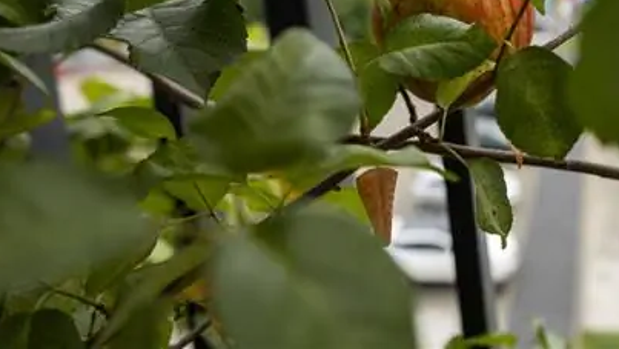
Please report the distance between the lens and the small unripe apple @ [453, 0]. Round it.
I'd estimate 30 inches.

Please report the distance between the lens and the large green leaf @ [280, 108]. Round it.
I'd estimate 20 inches.

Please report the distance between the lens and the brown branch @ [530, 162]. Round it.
I'd estimate 29 inches.

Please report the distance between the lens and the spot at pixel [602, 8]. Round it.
I'd estimate 19 inches.

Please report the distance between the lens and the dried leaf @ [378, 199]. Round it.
I'd estimate 29 inches.

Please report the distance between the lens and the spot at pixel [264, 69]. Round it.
I'd estimate 21 inches.

